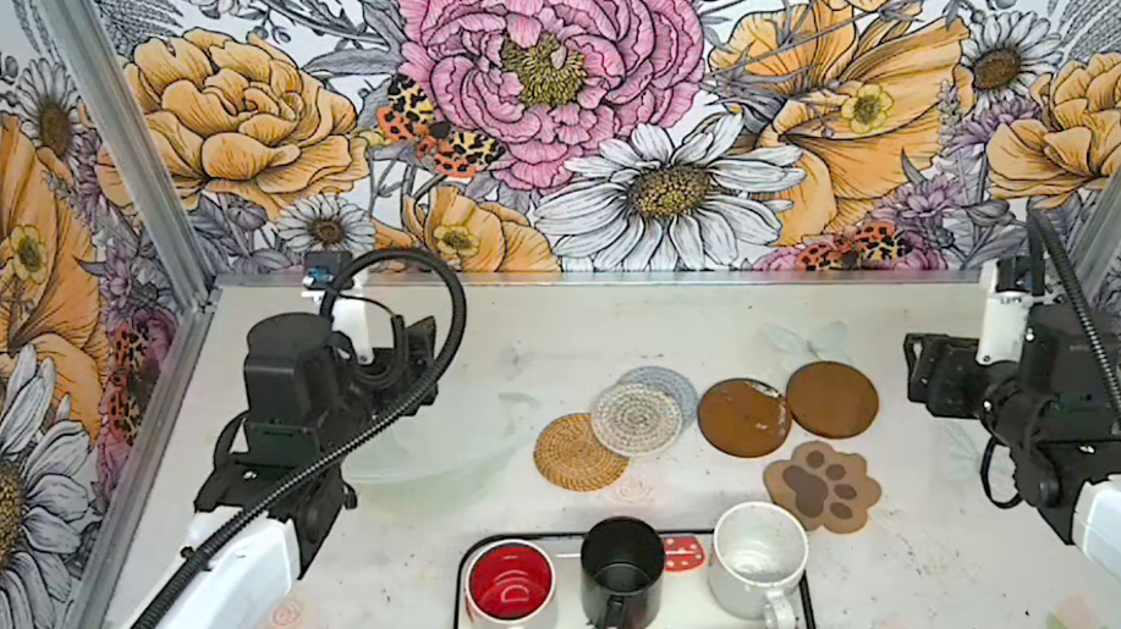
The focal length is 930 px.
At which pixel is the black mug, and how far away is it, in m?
(622, 559), 0.921 m
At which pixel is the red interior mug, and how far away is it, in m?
(511, 581), 0.932 m
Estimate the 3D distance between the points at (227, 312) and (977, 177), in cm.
98.4
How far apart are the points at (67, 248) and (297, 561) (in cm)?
59.6
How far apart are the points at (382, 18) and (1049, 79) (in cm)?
75.9
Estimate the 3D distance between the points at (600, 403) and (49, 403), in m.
0.585
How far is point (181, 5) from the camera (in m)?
0.993
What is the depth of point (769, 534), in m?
0.929
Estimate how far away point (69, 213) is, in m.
0.996
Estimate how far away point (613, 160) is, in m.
1.146
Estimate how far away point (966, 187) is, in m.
1.191
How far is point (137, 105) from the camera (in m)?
1.076
